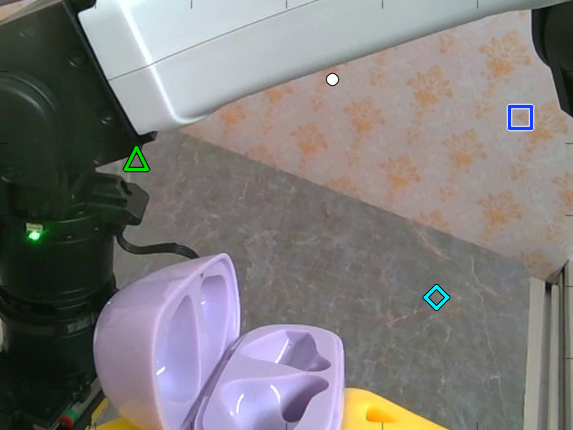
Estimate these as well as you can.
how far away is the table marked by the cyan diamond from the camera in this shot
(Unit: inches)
The table marked by the cyan diamond sits about 21.7 inches away.

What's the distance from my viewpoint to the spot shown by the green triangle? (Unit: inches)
It's 26.8 inches away.

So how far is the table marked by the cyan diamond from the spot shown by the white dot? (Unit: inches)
13.1 inches

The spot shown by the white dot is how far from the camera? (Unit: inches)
Depth: 27.8 inches.

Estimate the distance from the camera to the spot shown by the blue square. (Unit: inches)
I'd estimate 24.6 inches.

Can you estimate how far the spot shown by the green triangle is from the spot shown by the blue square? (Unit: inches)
Estimated: 19.5 inches.

